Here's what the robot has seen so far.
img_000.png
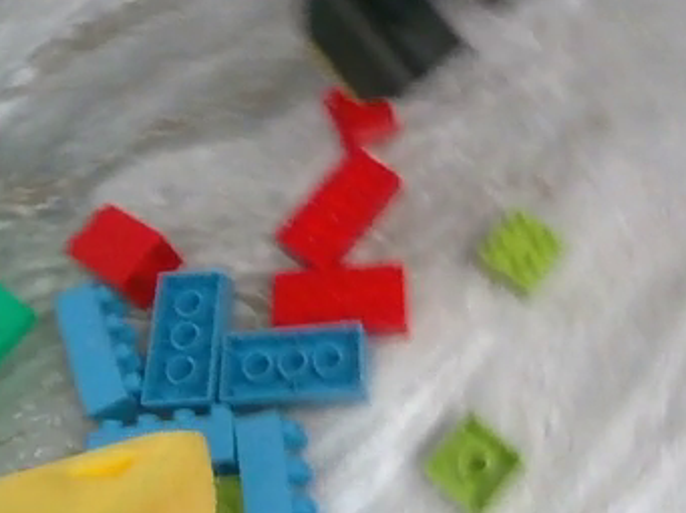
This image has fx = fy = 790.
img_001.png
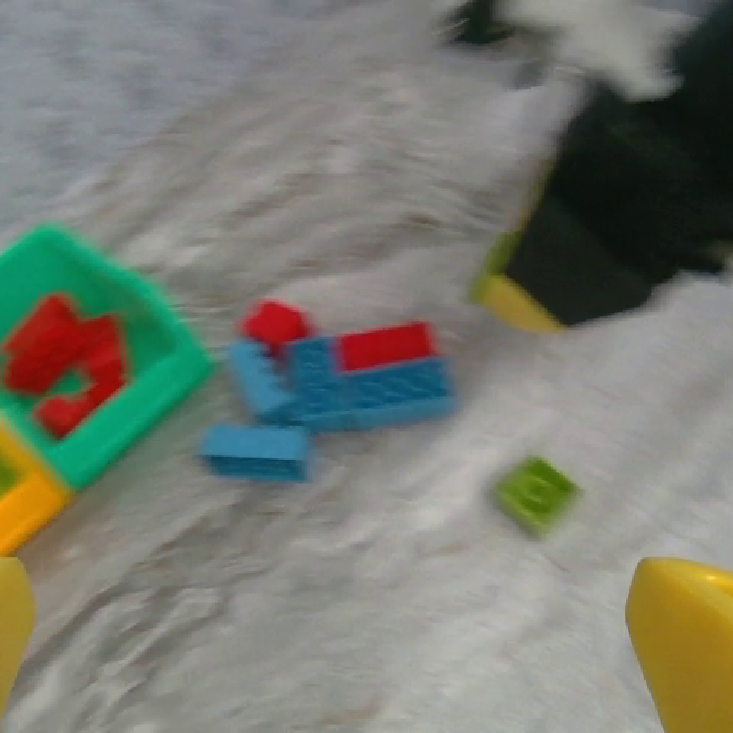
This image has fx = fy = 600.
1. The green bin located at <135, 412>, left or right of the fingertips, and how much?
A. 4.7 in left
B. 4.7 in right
A
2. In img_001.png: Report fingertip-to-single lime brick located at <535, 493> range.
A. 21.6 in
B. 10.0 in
B
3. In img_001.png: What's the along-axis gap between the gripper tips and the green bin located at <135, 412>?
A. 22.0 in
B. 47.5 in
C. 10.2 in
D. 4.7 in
C
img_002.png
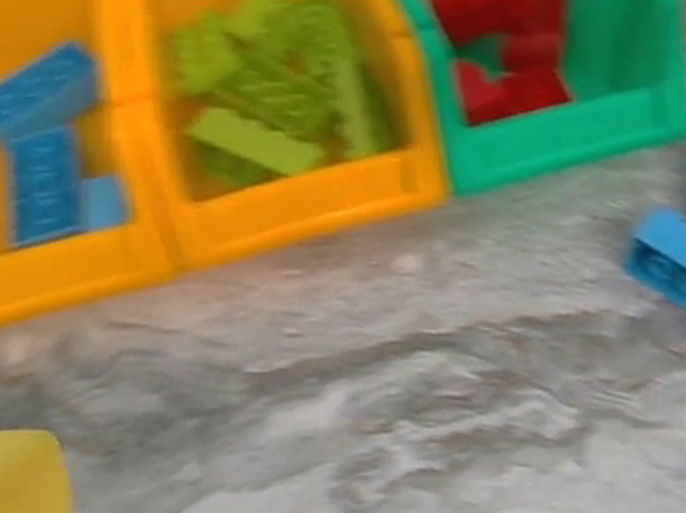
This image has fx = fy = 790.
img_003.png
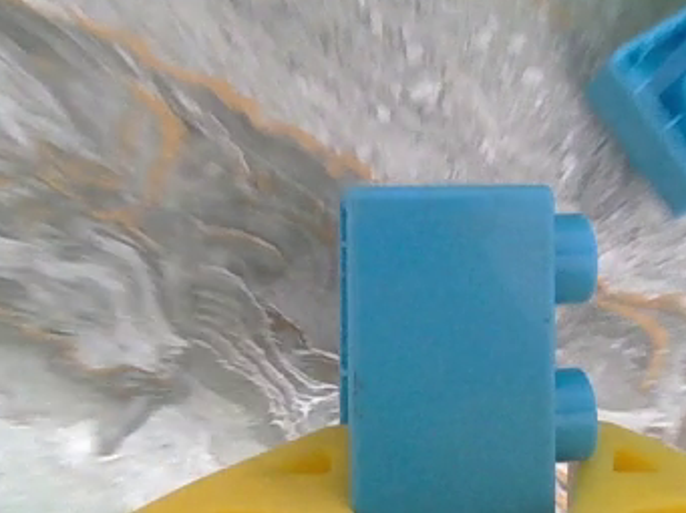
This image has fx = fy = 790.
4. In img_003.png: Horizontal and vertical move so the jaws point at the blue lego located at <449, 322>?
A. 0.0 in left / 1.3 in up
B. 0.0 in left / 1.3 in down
A
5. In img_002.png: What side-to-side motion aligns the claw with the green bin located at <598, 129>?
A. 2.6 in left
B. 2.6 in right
B
